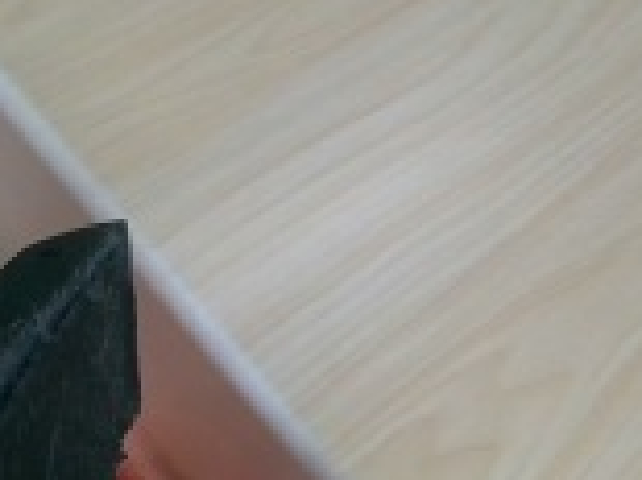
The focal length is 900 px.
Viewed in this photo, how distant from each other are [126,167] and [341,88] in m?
0.096

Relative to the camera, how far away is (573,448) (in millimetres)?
314

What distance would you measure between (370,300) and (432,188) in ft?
0.190

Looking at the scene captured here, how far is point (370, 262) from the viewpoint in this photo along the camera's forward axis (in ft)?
1.112

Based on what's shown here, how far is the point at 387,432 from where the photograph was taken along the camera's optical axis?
1.007ft

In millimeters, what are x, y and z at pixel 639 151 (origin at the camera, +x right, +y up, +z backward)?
(141, 39, -388)

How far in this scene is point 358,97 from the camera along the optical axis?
378 mm

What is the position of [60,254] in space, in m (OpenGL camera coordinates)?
(-0.025, -0.001, -0.088)

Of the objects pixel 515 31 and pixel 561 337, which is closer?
pixel 561 337

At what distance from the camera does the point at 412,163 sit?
36.5 cm

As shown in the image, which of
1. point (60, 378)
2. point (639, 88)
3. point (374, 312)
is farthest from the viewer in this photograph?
point (639, 88)

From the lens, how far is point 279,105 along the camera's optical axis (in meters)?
0.369

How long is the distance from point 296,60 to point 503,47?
97 millimetres

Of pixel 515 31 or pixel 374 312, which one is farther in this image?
pixel 515 31

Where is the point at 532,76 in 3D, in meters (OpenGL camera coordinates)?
(0.095, 0.074, -0.399)

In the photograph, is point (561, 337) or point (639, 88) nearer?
point (561, 337)

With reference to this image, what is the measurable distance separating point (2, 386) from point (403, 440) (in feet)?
0.821

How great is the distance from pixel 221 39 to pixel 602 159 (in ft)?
0.561

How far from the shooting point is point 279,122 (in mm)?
365

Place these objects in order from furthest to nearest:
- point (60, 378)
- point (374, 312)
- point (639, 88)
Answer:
point (639, 88) > point (374, 312) > point (60, 378)

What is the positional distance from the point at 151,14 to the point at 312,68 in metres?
0.072

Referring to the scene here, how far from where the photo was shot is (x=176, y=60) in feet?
1.224

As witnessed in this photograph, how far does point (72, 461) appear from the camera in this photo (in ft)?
0.264
